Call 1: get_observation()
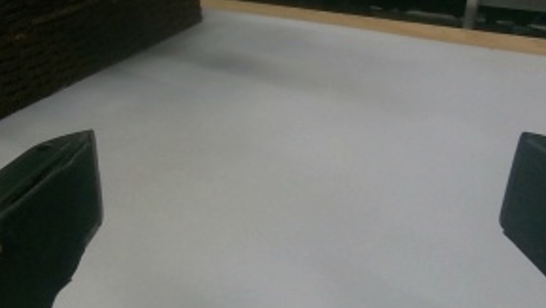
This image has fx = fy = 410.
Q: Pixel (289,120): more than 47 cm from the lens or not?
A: no
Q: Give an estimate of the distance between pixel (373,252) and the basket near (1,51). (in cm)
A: 35.6
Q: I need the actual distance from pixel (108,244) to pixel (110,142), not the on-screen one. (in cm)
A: 11.3
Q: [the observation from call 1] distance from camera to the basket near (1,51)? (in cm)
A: 35.5
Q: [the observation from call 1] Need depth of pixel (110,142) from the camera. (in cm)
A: 33.3
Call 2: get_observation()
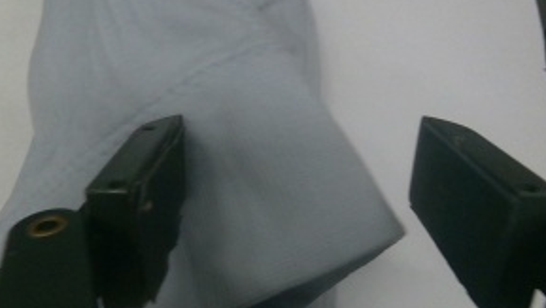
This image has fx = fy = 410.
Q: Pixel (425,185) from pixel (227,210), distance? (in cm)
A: 4.5
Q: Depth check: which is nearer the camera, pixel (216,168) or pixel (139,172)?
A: pixel (139,172)
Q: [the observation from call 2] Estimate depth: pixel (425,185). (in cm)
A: 9.2
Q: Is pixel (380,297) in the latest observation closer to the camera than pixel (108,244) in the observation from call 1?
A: yes
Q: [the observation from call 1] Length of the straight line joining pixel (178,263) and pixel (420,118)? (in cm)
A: 21.4
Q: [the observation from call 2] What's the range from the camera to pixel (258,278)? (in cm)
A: 9.5
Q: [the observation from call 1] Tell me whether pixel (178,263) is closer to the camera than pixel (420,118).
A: yes
